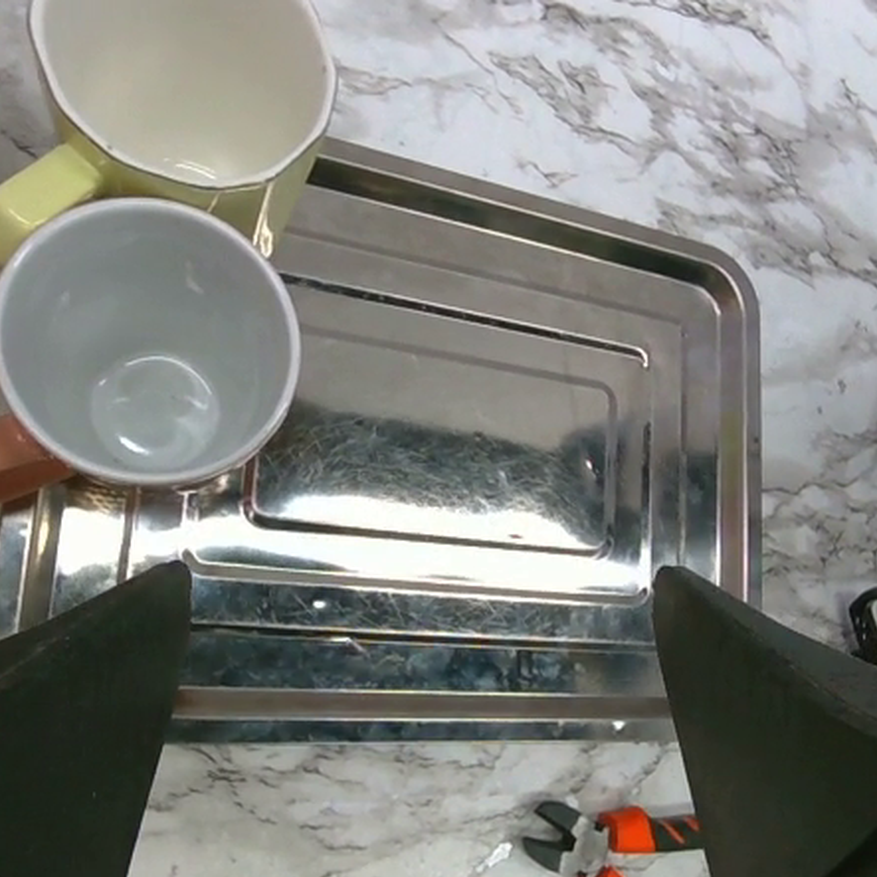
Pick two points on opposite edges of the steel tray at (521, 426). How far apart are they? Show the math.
Actual size ≈ 26.0 cm
Opposite edges: (373, 151), (373, 739)
Apparent size = 739 - 151 = 588 px
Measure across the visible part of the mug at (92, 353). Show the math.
Actual size ≈ 7.4 cm
Opposite edges: (76, 210), (108, 481)
Apparent size = √((108 - 76)² + (481 - 210)²) = 273 px
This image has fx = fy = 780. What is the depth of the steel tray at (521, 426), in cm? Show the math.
Depth = focal length · actual size / apparent size = 780 · 26.0 / 588 = 34.5 cm
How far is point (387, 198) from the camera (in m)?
0.36
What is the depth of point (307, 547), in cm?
32.6
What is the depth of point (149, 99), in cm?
21.5
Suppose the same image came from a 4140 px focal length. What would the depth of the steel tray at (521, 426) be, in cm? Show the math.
Depth = focal length · actual size / apparent size = 4140 · 26.0 / 588 = 183.1 cm
